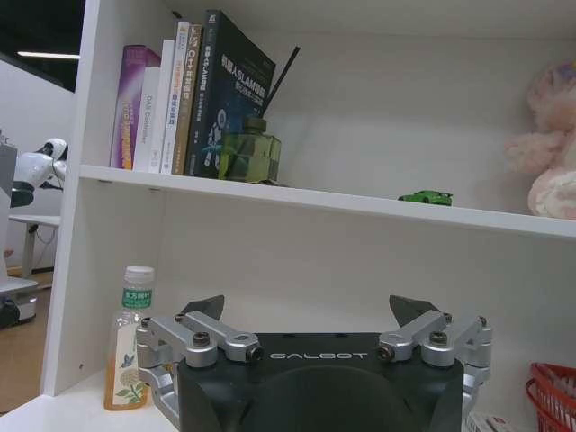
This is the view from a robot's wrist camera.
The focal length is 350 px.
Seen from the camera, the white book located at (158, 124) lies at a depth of 21.5 in.
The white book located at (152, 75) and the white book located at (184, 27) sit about 3.4 in from each other.
